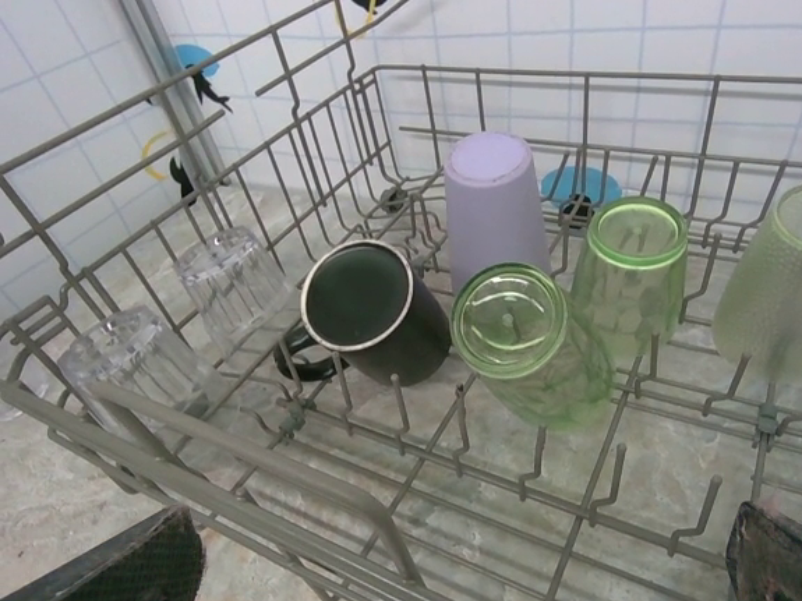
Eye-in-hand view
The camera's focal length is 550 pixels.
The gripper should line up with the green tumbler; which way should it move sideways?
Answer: Right
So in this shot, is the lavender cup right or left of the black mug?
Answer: Right
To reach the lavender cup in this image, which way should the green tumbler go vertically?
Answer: Up
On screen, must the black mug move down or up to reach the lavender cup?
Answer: Up
